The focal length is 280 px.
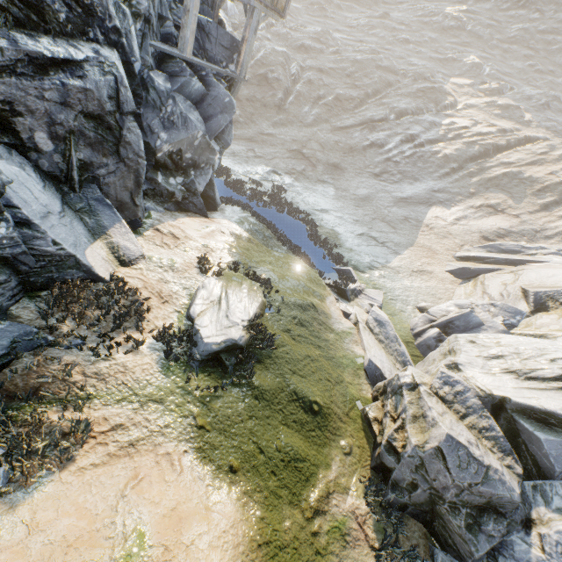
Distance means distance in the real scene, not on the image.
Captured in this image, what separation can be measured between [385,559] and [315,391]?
3.61m

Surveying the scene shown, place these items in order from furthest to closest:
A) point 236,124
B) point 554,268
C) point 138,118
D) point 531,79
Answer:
point 531,79 > point 236,124 > point 554,268 > point 138,118

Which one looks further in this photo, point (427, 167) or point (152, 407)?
point (427, 167)

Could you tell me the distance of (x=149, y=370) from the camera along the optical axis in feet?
20.5

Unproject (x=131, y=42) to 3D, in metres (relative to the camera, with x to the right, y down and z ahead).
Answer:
(-5.07, -8.07, 9.52)

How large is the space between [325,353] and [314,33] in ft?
184

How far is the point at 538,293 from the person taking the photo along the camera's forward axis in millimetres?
14219

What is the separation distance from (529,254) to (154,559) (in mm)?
25589

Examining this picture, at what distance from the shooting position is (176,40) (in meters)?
13.3

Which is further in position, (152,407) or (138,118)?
(138,118)

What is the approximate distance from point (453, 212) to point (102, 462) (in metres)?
29.5

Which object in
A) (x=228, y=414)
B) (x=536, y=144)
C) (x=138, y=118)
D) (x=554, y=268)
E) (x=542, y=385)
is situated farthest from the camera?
(x=536, y=144)

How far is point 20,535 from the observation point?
11.6 feet

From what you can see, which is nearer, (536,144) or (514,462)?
(514,462)

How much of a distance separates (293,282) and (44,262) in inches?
329

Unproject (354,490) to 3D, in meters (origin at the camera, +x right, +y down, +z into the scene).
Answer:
(1.74, 4.98, 6.68)

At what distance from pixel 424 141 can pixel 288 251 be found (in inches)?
1045

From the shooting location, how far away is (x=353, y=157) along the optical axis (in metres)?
30.0

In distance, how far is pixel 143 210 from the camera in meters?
9.91

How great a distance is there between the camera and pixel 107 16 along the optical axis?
739 centimetres

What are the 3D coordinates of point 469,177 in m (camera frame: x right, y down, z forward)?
(19.15, -10.49, 28.56)

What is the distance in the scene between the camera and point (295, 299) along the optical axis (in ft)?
35.7

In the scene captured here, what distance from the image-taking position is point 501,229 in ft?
77.0
